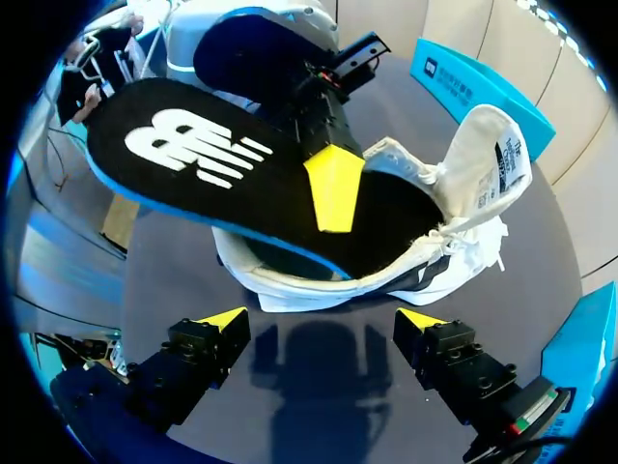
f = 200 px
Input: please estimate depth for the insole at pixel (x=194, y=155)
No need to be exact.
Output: 2 inches
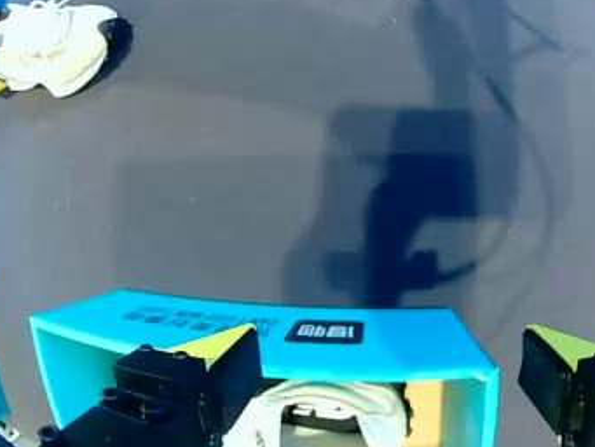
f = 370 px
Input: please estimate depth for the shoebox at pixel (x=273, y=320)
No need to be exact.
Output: 12 inches
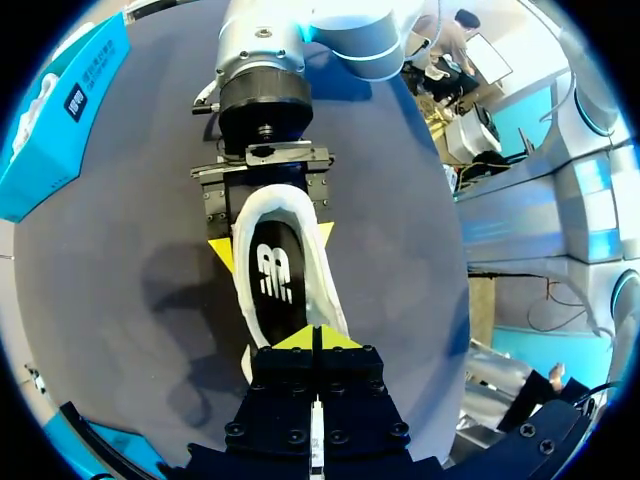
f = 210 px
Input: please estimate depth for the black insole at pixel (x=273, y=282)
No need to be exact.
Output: 8 inches
